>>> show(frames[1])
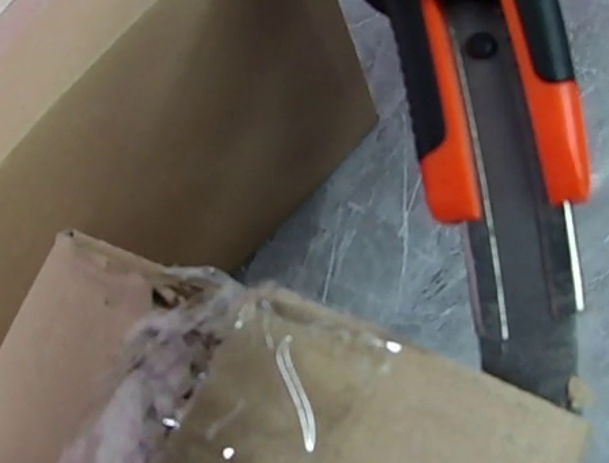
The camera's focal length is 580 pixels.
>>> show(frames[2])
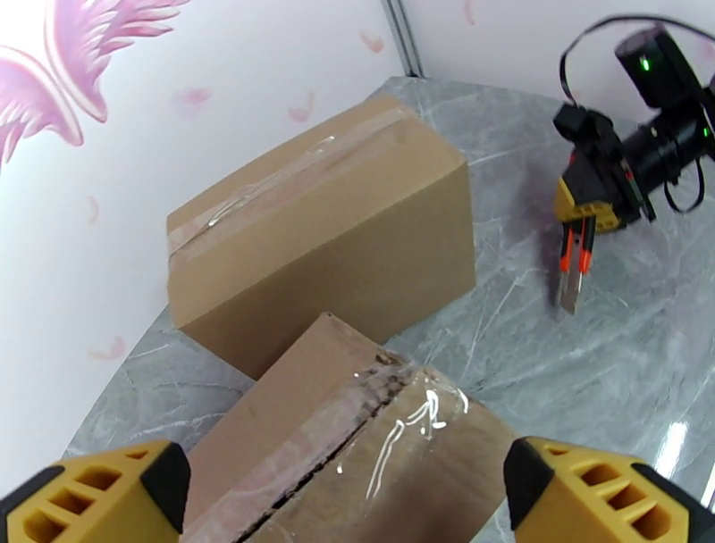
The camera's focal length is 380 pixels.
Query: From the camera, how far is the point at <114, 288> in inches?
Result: 17.4 inches
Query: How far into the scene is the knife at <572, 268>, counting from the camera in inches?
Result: 11.9 inches
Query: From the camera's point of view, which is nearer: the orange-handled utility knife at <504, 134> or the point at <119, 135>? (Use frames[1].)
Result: the orange-handled utility knife at <504, 134>
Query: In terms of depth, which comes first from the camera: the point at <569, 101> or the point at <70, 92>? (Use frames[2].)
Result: the point at <70, 92>
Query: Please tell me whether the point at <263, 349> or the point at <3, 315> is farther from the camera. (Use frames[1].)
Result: the point at <3, 315>
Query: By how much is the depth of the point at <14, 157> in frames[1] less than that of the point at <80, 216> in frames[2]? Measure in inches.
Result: 7.9 inches
